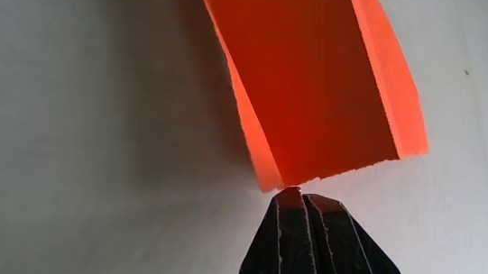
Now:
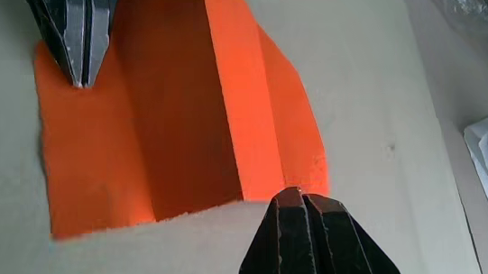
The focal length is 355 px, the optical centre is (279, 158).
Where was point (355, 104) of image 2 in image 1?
[434, 19]
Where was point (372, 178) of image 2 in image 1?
[451, 101]
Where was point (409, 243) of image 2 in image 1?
[483, 177]
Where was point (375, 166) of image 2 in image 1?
[452, 89]
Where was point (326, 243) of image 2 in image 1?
on the gripper
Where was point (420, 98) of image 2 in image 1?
out of view
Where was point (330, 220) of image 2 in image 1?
on the gripper
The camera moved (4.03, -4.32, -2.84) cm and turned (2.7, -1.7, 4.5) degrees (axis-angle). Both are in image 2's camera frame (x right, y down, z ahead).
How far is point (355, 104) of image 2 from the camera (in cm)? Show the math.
Same point in image 1: (434, 19)
Lens distortion: small
With the camera's turn undone = (434, 19) rotated by (-2.7, 1.7, -4.5) degrees = (433, 24)
Disparity in y = 24 - 104 = -80 px
Pixels from centre = 24 - 158 = -134 px
Depth = (focal length * move down - pixels from centre * move ahead) / disparity = (355 * (-4.32) - (-134) * (-2.84)) / (-80) = (-1533.6 - 380.56) / (-80) = -1914.16 / (-80) = 23.9 cm
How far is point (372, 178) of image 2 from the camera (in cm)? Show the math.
Same point in image 1: (451, 101)
Lens distortion: small
With the camera's turn undone = (451, 101) rotated by (-2.7, 1.7, -4.5) degrees = (458, 104)
Disparity in x = 458 - 372 = 86 px
Pixels from centre = 458 - 279 = 179 px
Depth = (focal length * move right - pixels from centre * move ahead) / disparity = (355 * 4.03 - 179 * (-2.84)) / 86 = (1430.65 - (-508.36)) / 86 = 1939.01 / 86 = 22.5 cm
